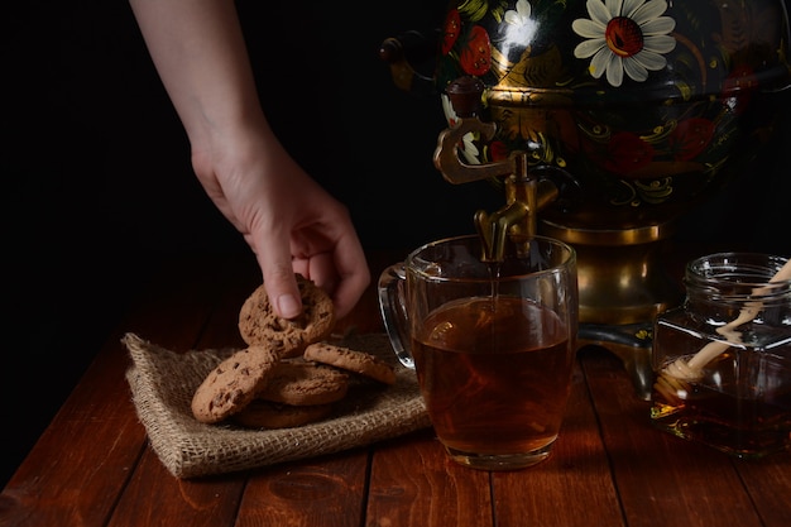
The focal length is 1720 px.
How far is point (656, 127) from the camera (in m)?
0.93
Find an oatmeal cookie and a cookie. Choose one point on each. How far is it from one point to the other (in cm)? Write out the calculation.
Oatmeal cookie: pixel (287, 327), depth: about 100.5 cm
Cookie: pixel (279, 415), depth: about 92.6 cm
Gap across the image: about 4.4 cm
Depth gap = 100.5 - 92.6 = 7.9 cm
Straight-line distance = sqrt(gap across the image^2 + depth gap^2) = sqrt(4.4^2 + 7.9^2) = 9.0 cm
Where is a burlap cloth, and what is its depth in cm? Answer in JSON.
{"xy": [259, 448], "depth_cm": 88.7}
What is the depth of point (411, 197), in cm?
125.8
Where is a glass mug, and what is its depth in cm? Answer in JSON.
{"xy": [488, 344], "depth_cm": 85.6}
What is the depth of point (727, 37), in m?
0.93
